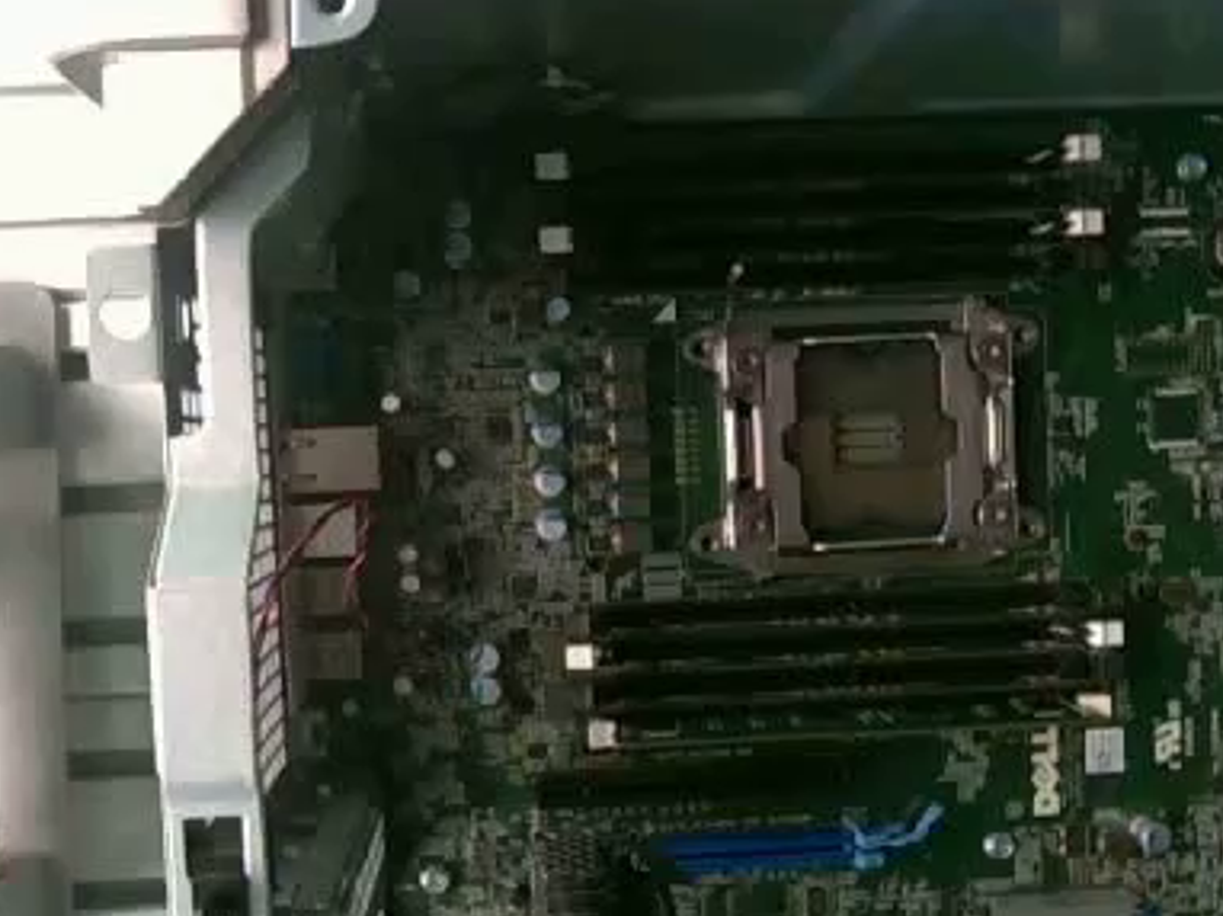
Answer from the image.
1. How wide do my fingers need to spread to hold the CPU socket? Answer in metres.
0.08
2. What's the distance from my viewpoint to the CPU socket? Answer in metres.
0.36
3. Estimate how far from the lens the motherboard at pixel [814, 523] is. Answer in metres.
0.36
